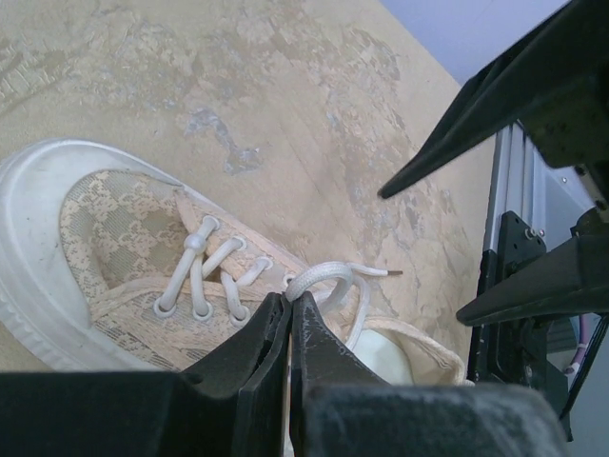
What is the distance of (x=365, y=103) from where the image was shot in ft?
1.32

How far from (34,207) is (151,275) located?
0.177ft

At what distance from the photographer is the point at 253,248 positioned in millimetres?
200

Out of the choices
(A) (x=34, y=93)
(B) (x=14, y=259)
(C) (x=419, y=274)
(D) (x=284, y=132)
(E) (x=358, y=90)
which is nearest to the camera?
(B) (x=14, y=259)

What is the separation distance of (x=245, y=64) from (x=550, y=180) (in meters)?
0.47

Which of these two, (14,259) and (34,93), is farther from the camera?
(34,93)

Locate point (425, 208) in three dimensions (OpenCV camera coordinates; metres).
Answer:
(0.116, -0.019, 0.388)

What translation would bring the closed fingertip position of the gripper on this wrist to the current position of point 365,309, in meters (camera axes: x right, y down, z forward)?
(0.034, 0.013, 0.048)

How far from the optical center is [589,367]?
0.33 m

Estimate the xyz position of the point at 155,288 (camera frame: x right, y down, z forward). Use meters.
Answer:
(-0.061, 0.025, 0.170)

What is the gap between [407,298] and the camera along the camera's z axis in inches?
12.87

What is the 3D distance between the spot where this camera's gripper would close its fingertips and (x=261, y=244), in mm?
61

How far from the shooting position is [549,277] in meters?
0.17

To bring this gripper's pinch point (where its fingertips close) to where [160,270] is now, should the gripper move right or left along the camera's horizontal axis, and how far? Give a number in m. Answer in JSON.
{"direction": "left", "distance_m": 0.062}

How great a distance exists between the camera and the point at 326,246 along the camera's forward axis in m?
0.30

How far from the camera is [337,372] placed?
0.08 metres

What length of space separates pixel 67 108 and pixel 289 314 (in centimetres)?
19.8

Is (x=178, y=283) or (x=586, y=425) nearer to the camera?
(x=178, y=283)

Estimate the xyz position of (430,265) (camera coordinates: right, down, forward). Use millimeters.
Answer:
(112, 33, 360)

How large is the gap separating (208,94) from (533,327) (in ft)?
1.17

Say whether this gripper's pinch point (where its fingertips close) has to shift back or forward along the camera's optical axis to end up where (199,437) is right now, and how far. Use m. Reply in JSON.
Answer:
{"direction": "back", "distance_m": 0.106}

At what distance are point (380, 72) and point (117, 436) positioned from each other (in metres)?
0.46

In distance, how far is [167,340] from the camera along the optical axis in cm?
16.7

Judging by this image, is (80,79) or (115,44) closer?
(80,79)

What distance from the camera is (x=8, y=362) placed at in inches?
6.88

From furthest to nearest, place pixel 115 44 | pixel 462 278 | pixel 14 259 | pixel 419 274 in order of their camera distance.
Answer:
pixel 462 278, pixel 419 274, pixel 115 44, pixel 14 259

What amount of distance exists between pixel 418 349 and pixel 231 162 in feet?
0.56
